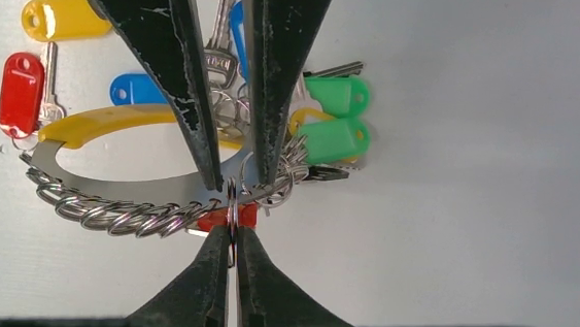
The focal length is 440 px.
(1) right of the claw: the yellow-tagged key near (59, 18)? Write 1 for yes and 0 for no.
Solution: 0
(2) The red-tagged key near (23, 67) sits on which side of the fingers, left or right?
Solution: Left.
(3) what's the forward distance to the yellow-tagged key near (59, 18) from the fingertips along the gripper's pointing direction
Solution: Approx. 13.4 cm.
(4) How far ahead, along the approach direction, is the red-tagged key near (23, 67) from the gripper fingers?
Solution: Approx. 12.3 cm.
